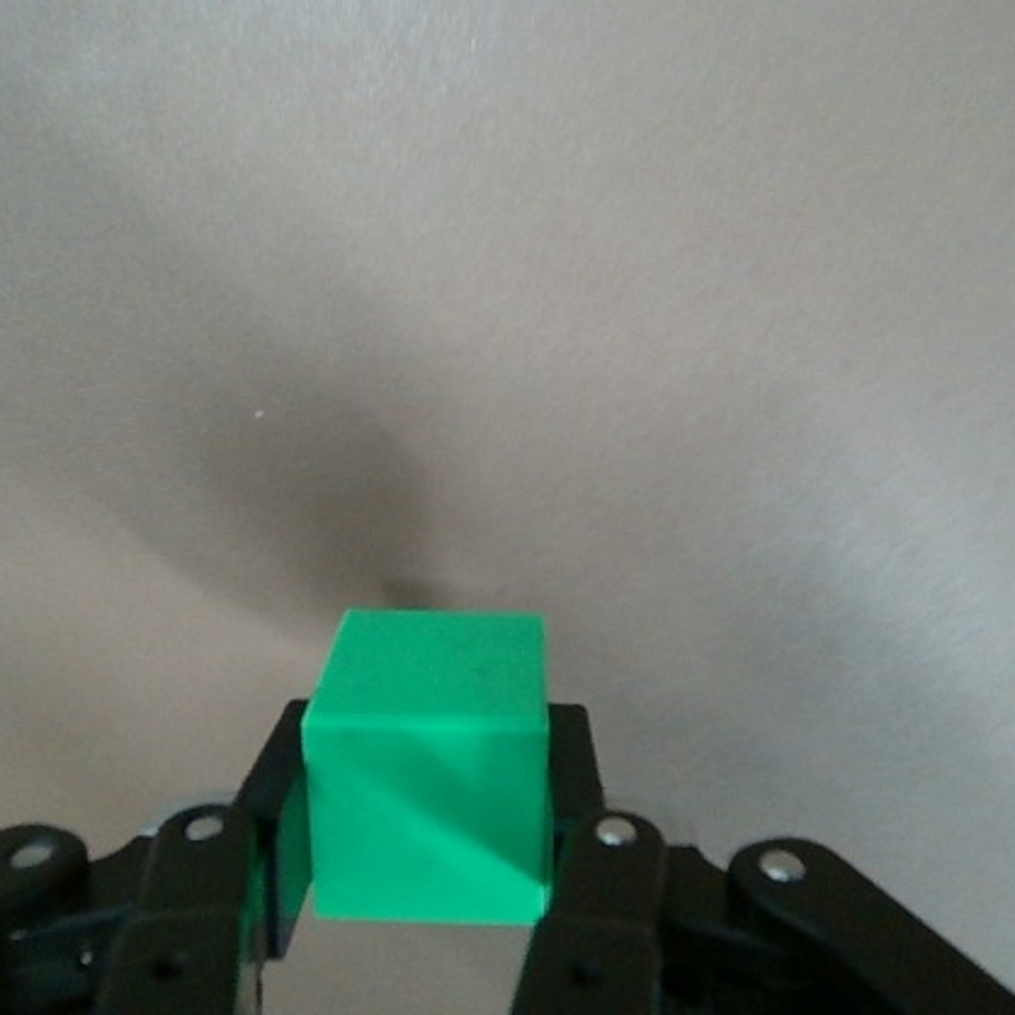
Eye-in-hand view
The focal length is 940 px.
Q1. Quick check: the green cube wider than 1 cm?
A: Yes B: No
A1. A

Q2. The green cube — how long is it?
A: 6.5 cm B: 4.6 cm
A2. B

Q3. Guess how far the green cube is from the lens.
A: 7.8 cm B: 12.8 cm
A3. B

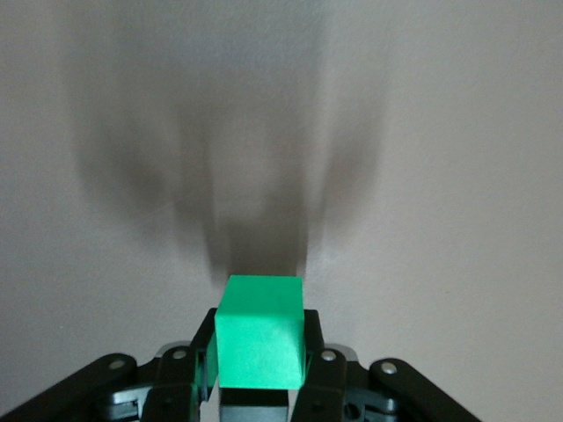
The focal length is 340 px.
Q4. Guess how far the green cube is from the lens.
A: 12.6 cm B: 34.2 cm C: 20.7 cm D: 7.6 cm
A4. A

